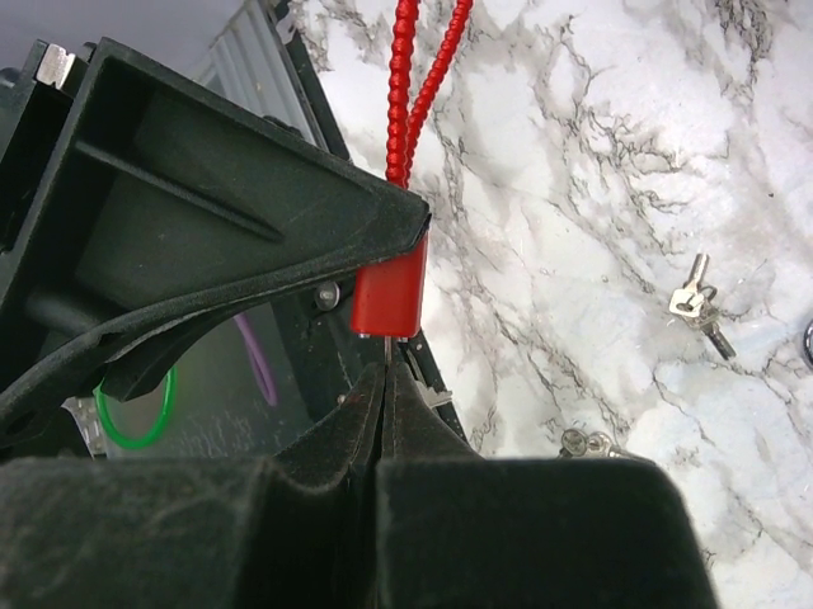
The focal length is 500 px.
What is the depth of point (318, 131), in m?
0.52
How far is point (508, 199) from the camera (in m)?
0.39
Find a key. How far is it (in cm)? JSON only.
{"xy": [687, 301], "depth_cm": 31.7}
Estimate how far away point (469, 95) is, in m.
0.42
